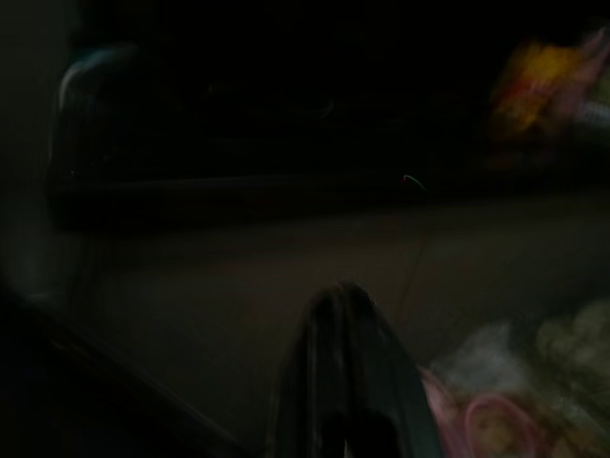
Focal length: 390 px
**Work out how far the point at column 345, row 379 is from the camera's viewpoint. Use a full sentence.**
The distance from the camera to the point at column 345, row 379 is 75mm.

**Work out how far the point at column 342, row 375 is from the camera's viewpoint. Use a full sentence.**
The distance from the camera to the point at column 342, row 375 is 75mm.

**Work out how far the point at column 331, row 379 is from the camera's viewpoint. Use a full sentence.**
The distance from the camera to the point at column 331, row 379 is 75mm.

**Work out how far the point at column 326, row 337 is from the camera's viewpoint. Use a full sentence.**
The distance from the camera to the point at column 326, row 337 is 82mm.

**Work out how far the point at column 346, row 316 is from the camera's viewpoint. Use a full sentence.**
The distance from the camera to the point at column 346, row 316 is 86mm.

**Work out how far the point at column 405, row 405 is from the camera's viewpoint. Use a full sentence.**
The distance from the camera to the point at column 405, row 405 is 70mm.

